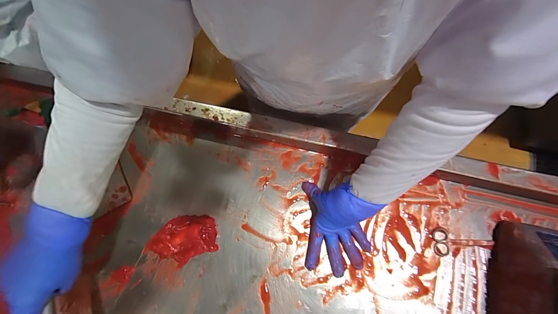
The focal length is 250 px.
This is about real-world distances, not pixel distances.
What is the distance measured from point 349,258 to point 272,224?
158mm

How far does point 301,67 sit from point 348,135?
0.28 metres

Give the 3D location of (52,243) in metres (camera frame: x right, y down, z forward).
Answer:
(-0.299, 0.115, 0.334)

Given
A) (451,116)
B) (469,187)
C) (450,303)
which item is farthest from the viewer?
(469,187)

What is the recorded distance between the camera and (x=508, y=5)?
0.586 feet

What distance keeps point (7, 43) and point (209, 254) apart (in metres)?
0.66

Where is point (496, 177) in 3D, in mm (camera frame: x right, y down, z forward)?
(407, 38, 476)

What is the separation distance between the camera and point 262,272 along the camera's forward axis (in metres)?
0.48

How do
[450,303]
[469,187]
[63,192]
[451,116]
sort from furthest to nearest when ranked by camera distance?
[469,187] > [450,303] > [63,192] > [451,116]

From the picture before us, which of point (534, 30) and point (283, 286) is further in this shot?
point (283, 286)

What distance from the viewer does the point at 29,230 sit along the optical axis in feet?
1.06

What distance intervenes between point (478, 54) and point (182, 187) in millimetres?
518

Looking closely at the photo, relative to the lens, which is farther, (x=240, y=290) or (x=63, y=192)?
(x=240, y=290)

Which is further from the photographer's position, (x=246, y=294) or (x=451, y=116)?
(x=246, y=294)

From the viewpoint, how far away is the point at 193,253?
48.1 cm

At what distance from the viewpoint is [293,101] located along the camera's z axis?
44.9cm

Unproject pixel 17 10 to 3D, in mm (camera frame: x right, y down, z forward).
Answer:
(-559, -312, 542)

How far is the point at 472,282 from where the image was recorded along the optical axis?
462 mm

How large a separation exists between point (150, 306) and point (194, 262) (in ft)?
0.36

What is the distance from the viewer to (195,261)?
494 mm

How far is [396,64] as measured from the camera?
0.849 ft

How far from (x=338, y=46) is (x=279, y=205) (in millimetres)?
354

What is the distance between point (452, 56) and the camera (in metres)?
0.23
